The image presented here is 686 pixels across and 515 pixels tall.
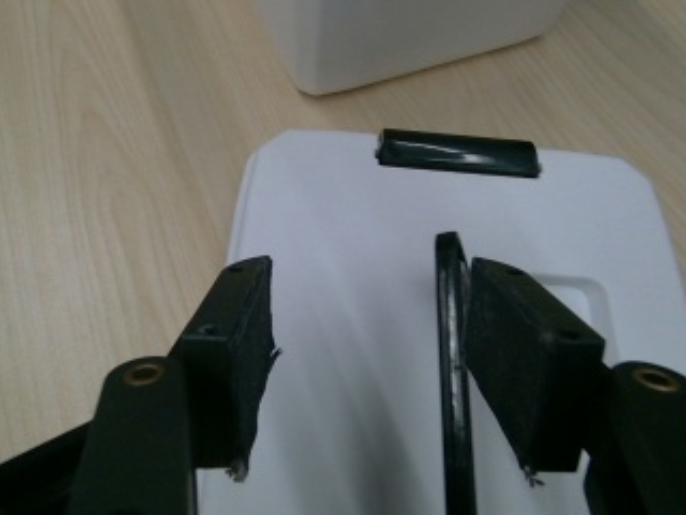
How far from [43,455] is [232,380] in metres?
0.028

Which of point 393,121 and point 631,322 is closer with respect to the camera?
point 631,322

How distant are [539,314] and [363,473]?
0.098 m

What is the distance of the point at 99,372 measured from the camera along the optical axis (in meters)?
0.179

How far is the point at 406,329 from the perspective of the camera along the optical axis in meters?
0.170

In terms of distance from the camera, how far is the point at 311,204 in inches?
7.33

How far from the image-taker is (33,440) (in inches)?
6.55

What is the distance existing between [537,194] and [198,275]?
5.81 inches

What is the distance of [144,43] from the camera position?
245 mm

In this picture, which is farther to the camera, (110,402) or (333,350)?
(333,350)

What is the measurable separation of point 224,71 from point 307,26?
6.5cm

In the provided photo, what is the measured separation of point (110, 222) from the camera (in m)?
0.204

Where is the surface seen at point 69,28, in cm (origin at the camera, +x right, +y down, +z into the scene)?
(-14.7, -12.3, 24.2)

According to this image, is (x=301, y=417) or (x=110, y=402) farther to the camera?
(x=301, y=417)

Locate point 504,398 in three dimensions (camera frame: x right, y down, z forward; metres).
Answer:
(0.029, 0.025, 0.085)

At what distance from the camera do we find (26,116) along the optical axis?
220 mm

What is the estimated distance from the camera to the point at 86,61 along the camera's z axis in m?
0.236

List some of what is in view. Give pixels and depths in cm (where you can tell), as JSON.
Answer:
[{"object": "black latch", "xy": [459, 153], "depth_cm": 20.1}, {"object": "thin black handle", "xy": [451, 355]}]
